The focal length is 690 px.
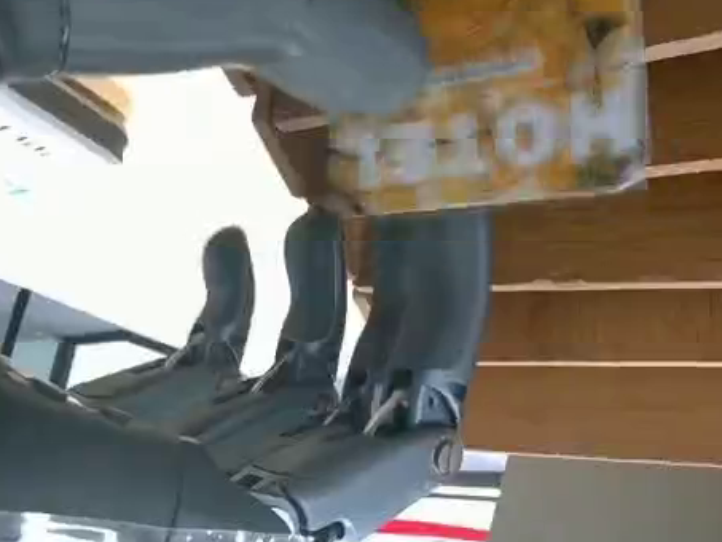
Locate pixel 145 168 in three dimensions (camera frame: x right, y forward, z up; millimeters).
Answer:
(-109, 361, 52)

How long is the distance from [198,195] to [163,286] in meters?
0.16

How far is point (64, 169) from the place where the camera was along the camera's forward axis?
31.1cm

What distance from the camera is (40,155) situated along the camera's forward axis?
30.2 cm

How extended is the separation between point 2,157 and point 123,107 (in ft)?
0.18

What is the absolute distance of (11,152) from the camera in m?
0.30

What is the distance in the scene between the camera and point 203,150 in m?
0.34

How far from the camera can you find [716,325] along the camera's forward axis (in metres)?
0.16

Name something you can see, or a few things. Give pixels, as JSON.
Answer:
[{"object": "yellow printed card", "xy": [510, 69]}]

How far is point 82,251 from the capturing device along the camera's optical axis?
18.61 inches

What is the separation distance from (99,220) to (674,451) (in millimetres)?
355

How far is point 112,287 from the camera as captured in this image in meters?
0.54

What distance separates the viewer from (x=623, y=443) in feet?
0.61

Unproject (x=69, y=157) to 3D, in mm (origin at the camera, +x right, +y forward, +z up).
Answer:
(-123, 303, 48)
